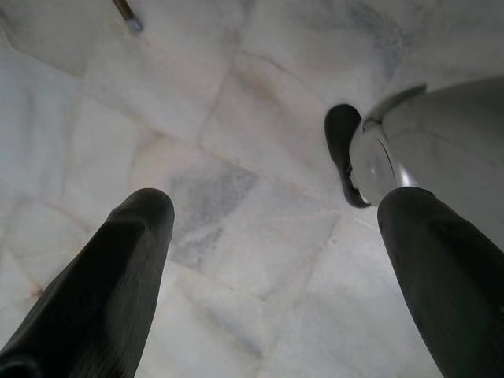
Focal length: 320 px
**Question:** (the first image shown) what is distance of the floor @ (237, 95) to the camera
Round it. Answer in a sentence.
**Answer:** The estimated depth of the floor @ (237, 95) from the camera is 57 cm.

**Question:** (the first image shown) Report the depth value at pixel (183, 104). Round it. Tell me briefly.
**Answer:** The range from the camera to pixel (183, 104) is 59 cm.

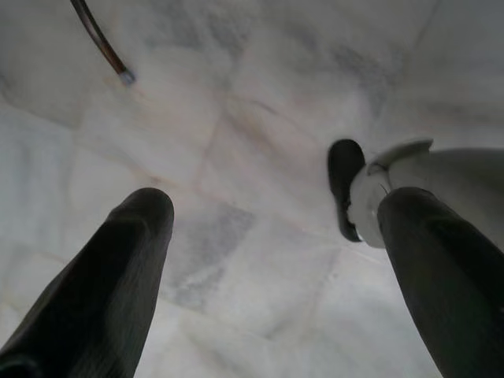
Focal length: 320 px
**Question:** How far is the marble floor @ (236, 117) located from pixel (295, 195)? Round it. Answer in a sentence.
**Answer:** A string stretched from the marble floor @ (236, 117) to pixel (295, 195) would measure 18 cm.

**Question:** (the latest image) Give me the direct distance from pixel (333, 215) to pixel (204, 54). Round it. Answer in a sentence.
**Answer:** The segment joining pixel (333, 215) and pixel (204, 54) has a length of 38 cm.

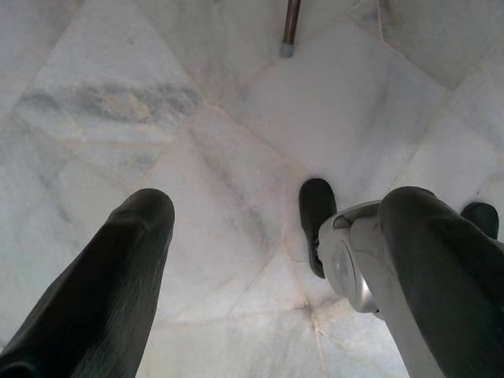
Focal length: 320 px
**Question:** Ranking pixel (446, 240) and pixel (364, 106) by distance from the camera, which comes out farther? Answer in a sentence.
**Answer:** Comparing pixel (446, 240) with pixel (364, 106), the object at greater depth is pixel (364, 106).

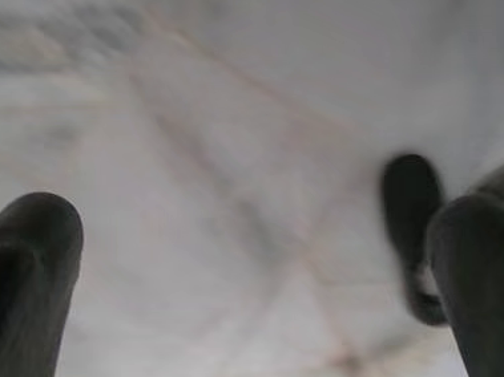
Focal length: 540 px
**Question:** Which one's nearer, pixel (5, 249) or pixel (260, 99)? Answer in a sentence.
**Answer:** Of pixel (5, 249) and pixel (260, 99), the camera is closer to pixel (5, 249).

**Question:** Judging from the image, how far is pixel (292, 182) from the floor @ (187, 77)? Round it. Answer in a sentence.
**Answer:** The real-world distance between pixel (292, 182) and the floor @ (187, 77) is approximately 17 cm.

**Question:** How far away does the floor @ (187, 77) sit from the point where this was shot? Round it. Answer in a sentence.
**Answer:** The distance between the camera and the floor @ (187, 77) comes out to 60 cm.

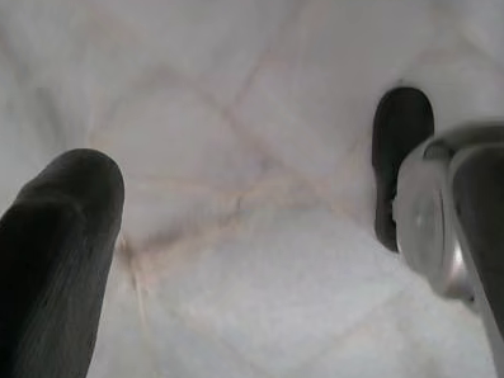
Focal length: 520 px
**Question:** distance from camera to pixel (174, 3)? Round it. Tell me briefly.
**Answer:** Pixel (174, 3) lies at roughly 56 cm from the camera.

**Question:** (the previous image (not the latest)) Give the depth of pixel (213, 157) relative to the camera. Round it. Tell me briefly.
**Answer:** Measured from the camera, pixel (213, 157) is 60 cm away.

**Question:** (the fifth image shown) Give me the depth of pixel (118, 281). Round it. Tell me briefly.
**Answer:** From the lens, pixel (118, 281) is about 63 cm away.

